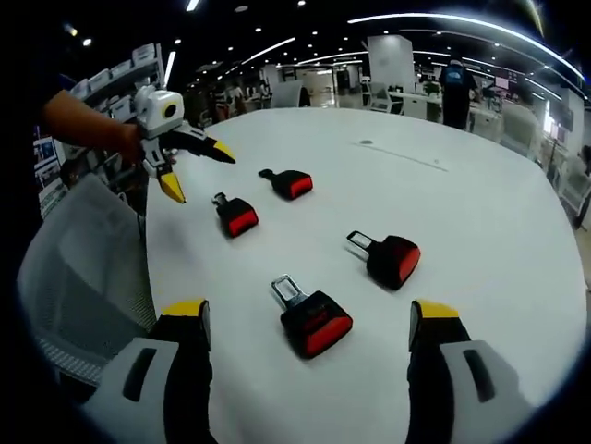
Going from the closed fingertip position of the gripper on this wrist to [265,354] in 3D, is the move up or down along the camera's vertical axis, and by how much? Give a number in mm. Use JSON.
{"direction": "down", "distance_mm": 62}

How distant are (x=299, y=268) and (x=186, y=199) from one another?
1.146 feet

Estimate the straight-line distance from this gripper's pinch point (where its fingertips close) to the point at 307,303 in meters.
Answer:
0.036

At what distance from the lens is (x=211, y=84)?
4324 millimetres

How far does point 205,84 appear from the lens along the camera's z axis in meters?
4.246

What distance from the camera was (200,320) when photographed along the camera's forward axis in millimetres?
82

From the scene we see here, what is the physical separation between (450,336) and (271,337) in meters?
0.151

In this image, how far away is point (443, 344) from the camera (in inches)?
2.14

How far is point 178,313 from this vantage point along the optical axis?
84mm

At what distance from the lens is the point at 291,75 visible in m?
4.632

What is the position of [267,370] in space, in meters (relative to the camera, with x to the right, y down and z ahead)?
(-0.030, 0.133, 0.132)

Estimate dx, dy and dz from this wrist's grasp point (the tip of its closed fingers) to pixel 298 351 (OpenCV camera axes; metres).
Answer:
(-0.007, 0.056, 0.020)

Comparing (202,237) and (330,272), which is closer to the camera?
(330,272)

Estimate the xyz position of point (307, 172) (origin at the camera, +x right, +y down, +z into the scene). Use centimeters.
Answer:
(1.4, -10.1, 41.8)

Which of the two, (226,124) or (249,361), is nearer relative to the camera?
(249,361)

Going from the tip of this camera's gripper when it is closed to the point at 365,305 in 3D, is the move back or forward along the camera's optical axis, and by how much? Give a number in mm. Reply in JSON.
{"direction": "forward", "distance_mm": 47}

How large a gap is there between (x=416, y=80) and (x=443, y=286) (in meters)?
4.818

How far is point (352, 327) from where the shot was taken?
15.1cm

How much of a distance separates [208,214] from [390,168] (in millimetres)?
390

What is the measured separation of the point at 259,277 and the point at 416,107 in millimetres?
3382

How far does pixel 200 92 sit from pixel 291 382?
6177 millimetres

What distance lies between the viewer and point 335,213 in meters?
0.293

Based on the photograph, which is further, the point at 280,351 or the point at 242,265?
the point at 242,265

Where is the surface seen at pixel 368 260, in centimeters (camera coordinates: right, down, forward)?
(7.1, 4.4, 19.6)

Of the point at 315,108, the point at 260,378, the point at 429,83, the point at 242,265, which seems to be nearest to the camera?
the point at 260,378

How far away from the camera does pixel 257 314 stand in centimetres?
18.0

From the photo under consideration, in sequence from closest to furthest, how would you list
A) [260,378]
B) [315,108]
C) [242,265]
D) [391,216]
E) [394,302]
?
1. [260,378]
2. [394,302]
3. [242,265]
4. [391,216]
5. [315,108]
